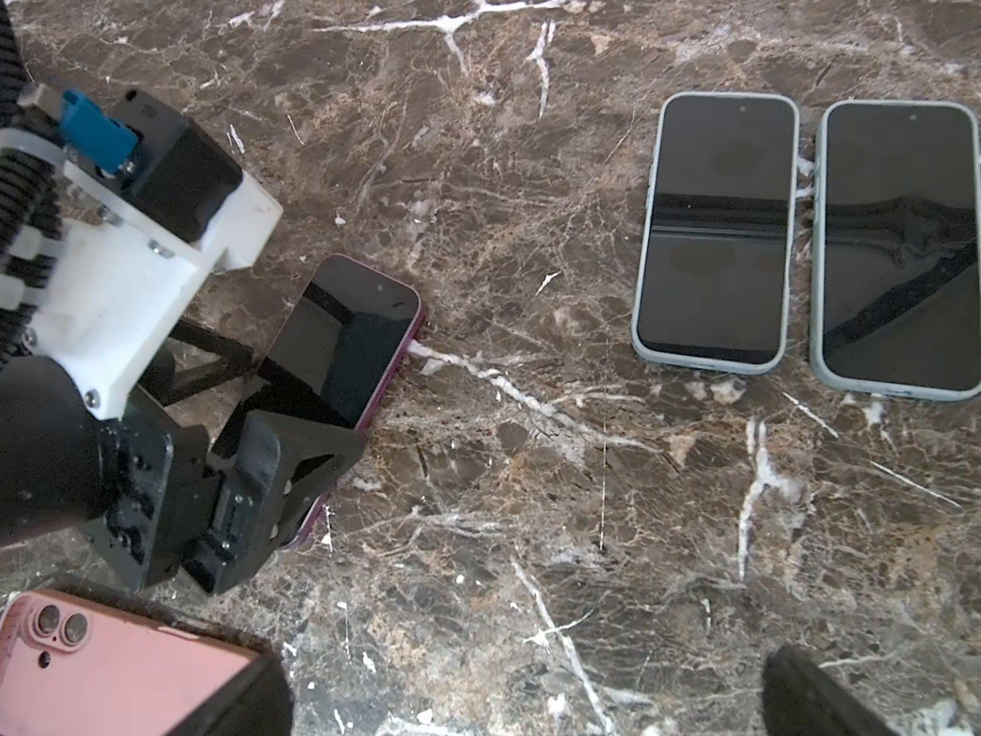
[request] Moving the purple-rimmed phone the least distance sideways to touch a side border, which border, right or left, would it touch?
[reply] Left
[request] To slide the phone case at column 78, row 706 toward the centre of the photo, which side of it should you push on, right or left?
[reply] Left
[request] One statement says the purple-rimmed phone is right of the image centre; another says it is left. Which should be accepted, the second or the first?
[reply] The second
